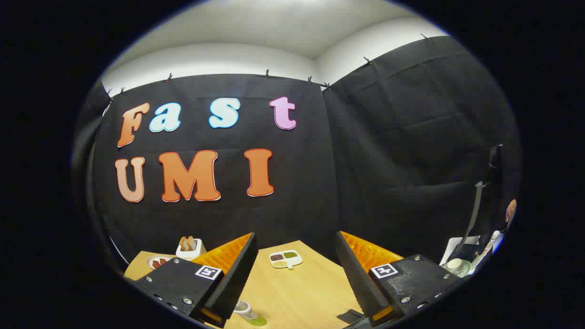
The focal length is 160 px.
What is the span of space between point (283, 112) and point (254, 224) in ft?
2.759

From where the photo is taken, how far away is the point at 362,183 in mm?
919

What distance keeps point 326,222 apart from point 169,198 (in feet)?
3.335

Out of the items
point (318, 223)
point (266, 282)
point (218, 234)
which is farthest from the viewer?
point (318, 223)

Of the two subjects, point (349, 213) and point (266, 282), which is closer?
point (266, 282)

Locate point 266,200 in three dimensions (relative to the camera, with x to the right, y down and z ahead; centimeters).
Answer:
(-14.8, 23.0, 85.3)

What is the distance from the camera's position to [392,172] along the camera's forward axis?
73.6 cm

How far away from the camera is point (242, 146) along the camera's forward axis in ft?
2.817

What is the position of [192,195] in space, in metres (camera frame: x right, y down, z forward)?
(-0.543, 0.184, 0.703)

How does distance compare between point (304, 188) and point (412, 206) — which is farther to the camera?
point (304, 188)

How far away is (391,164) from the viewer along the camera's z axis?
0.749 meters

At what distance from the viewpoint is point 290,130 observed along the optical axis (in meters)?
1.004

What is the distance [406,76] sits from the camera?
0.570m

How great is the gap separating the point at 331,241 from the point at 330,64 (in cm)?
190.6

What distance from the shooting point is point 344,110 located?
1068 mm

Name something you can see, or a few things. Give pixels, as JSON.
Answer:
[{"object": "table", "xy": [303, 288]}, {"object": "ceiling", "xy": [293, 22]}]

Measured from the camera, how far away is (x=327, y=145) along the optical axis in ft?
3.651

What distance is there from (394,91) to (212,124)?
109.4 cm
